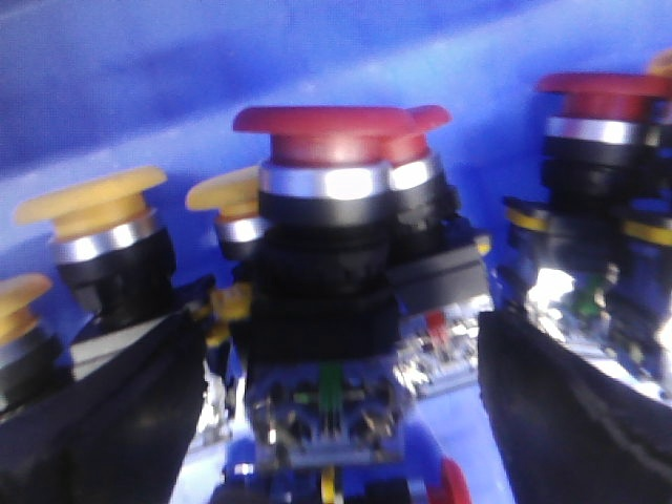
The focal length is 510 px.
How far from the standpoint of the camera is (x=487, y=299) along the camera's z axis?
0.144m

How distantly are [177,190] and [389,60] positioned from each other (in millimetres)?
78

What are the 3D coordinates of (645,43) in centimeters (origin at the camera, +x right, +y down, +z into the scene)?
(9.6, -5.8, 16.1)

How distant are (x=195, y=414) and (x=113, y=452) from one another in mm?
34

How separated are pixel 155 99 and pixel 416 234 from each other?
90 millimetres

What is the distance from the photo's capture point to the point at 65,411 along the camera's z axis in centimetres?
7.3

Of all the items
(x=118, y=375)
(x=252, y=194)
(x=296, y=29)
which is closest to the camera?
(x=118, y=375)

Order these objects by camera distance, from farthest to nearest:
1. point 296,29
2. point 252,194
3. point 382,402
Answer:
point 296,29, point 252,194, point 382,402

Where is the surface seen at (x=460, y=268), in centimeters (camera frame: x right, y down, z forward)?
(3.4, 1.1, 14.1)

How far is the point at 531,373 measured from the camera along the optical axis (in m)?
0.090

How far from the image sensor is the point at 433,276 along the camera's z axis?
0.140 metres

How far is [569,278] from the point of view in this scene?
0.142m

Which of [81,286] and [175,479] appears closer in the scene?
[175,479]

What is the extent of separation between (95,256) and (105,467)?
0.068 metres

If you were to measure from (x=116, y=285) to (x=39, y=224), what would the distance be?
0.047 m

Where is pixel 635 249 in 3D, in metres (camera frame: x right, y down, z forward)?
(0.073, 0.005, 0.126)

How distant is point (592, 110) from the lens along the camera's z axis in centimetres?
13.6

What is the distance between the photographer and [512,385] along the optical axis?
97 mm

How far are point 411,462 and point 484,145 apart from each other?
10.8 cm

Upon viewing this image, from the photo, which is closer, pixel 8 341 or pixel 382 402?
pixel 382 402

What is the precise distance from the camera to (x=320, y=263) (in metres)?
0.104

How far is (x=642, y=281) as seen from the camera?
12.4 cm

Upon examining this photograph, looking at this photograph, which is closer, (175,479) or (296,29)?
(175,479)
